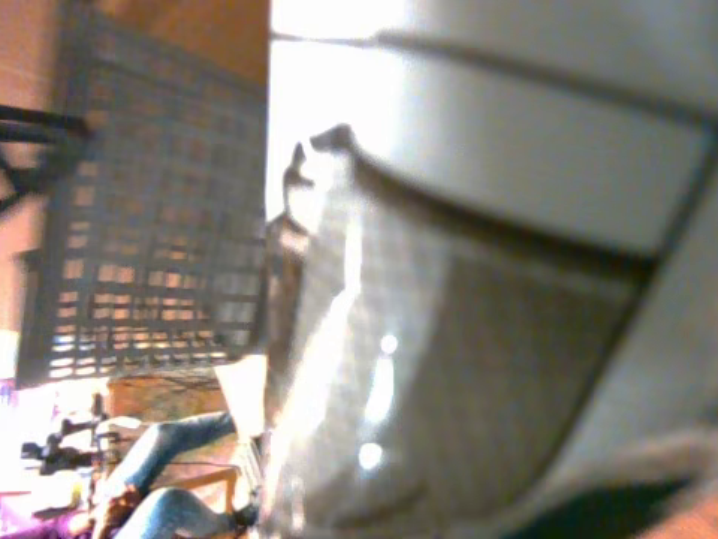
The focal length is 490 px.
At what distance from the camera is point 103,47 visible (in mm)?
474

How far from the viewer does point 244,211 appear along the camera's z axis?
23.18 inches

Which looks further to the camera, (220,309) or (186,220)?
(220,309)

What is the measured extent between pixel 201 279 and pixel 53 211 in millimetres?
162

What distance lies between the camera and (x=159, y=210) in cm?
54.2

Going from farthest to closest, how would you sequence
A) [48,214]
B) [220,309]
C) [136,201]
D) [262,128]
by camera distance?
[220,309]
[262,128]
[136,201]
[48,214]

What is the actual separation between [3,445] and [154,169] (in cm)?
263.8

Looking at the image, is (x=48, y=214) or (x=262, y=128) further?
(x=262, y=128)

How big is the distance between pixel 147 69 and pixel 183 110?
4.9cm

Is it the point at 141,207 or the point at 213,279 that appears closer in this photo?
the point at 141,207

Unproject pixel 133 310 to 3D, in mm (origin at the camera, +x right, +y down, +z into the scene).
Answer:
(-249, 46, 560)

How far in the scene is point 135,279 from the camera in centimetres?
55.0

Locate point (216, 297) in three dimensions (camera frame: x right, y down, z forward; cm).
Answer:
(-17.1, 3.4, 60.4)

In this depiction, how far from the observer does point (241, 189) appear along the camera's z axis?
0.58 m

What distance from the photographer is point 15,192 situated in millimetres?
307

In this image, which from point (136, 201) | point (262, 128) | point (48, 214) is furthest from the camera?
point (262, 128)

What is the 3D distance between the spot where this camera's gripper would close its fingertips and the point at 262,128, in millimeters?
527

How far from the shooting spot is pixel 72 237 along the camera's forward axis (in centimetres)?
50.5

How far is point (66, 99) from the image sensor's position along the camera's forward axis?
468 mm

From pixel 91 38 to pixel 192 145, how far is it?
0.13 meters

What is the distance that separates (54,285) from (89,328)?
0.194ft

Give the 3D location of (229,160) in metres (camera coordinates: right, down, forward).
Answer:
(-0.145, -0.123, 0.564)

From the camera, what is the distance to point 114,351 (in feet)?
1.84

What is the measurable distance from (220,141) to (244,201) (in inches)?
2.85

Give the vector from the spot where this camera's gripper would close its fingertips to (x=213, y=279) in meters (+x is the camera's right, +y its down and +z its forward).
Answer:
(-0.180, -0.023, 0.500)
